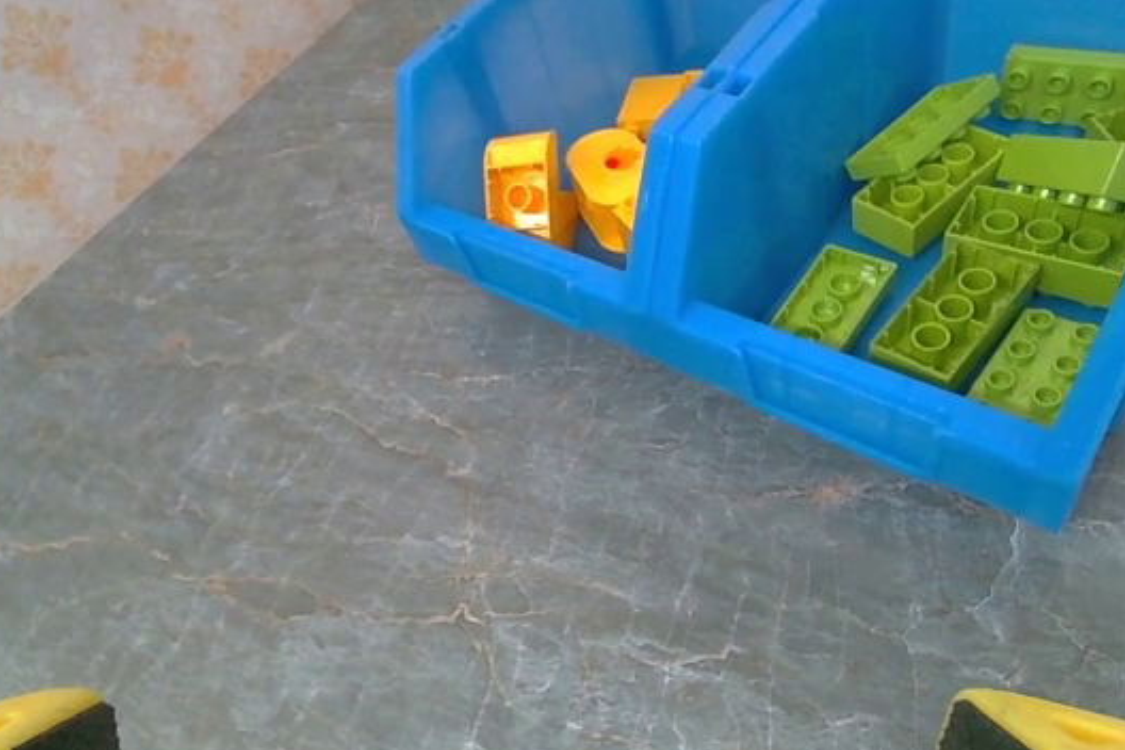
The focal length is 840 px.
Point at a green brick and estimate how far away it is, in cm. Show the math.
Position in the image: (964, 307)
Opposite edges: (921, 286), (994, 342)
Span in the image = √((994 − 921)² + (342 − 286)²) = 92 px
Actual span ≈ 3.6 cm
Depth = focal length × actual span ÷ span in the image = 840 × 3.6 ÷ 92 = 32.9 cm
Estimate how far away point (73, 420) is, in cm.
48.4
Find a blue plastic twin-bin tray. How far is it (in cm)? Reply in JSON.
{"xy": [825, 20], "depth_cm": 30.9}
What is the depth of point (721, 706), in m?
0.283
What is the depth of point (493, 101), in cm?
40.5
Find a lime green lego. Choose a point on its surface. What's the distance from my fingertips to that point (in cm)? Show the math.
Where the fingertips would meet: pixel (527, 730), depth ≈ 9.3 cm
Lime green lego: pixel (953, 105), depth ≈ 36.0 cm
Forward = object depth − fingertip depth = 36.0 − 9.3 = 26.7 cm
Right of the fingertips ≈ 18.7 cm
Down from the fingertips ≈ -17.1 cm
Distance = √(forward² + right² + down²) = √(26.7² + 18.7² + (-17.1)²) = 36.8 cm
